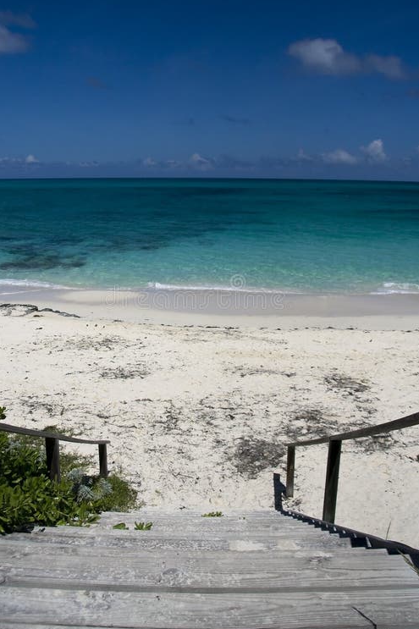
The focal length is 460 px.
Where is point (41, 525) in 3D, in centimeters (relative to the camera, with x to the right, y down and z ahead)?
(-122, 153, 341)

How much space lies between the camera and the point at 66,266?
23.6 m

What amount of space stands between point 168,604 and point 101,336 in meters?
10.8

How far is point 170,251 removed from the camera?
2797 centimetres

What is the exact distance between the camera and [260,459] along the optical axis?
24.0 feet

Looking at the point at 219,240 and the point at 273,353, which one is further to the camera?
the point at 219,240

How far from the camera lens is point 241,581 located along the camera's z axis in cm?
243

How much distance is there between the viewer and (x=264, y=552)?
2.97m

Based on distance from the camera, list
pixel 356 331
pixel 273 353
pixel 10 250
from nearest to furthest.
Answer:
1. pixel 273 353
2. pixel 356 331
3. pixel 10 250

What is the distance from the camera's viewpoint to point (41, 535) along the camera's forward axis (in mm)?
3115

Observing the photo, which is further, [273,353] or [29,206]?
[29,206]

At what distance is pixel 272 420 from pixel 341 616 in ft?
20.8

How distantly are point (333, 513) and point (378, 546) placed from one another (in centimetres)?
196

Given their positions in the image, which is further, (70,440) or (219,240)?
(219,240)

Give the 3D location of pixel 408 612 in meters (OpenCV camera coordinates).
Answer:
(0.86, 1.28, 2.08)

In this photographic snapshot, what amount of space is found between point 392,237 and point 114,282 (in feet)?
76.5

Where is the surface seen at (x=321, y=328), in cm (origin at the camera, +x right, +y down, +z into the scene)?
(337, 42, 1407)

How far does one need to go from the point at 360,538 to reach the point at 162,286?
57.2 feet

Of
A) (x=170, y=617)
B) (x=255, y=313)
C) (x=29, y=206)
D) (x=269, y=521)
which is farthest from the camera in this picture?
(x=29, y=206)

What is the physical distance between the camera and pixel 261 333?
13313 mm

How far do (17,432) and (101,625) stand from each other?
2095 millimetres

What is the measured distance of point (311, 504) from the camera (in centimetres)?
639

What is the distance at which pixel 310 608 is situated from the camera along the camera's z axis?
2.14 meters
